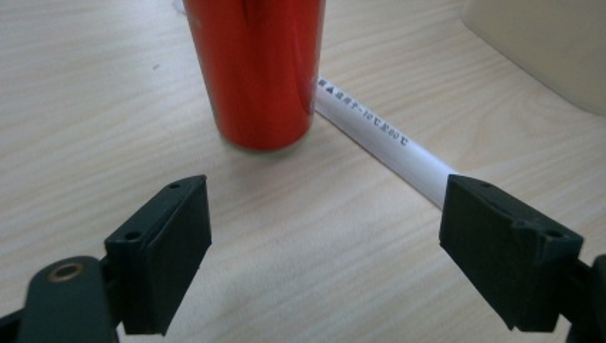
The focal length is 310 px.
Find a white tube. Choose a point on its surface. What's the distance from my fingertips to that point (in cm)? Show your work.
Where the fingertips would meet: pixel (329, 192), depth ≈ 11.4 cm
White tube: pixel (383, 146), depth ≈ 16.8 cm
Forward = object depth - fingertip depth = 16.8 - 11.4 = 5.4 cm
Right of the fingertips ≈ 3.4 cm
Down from the fingertips ≈ -2.1 cm
Total distance = sqrt(forward^2 + right^2 + down^2) = sqrt(5.4^2 + 3.4^2 + (-2.1)^2) = 6.7 cm
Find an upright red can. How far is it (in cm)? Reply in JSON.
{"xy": [255, 67], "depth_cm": 12.6}
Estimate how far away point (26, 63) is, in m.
0.203
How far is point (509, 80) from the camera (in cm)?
21.6
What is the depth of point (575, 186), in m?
0.168
